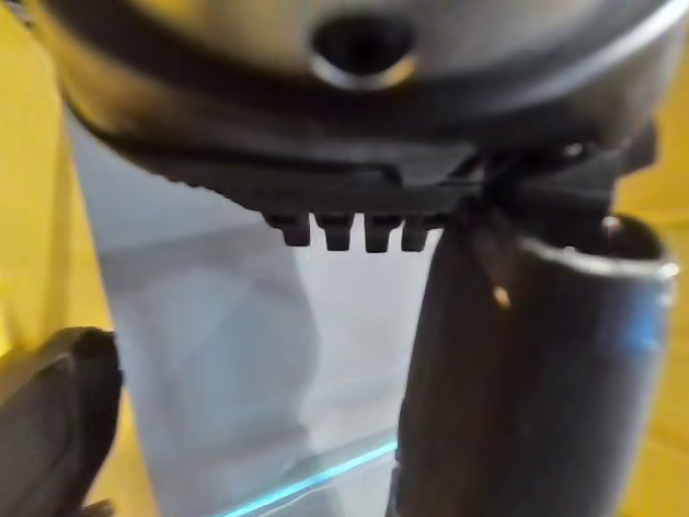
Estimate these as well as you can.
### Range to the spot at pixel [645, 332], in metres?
Approximately 0.038 metres

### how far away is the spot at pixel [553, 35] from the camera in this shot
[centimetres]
Approximately 3.8 centimetres

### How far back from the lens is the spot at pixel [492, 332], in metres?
Approximately 0.046 metres

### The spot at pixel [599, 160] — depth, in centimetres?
Approximately 4.2 centimetres

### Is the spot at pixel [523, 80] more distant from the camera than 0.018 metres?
Yes

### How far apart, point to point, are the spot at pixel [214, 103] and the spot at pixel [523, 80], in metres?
Approximately 0.038 metres

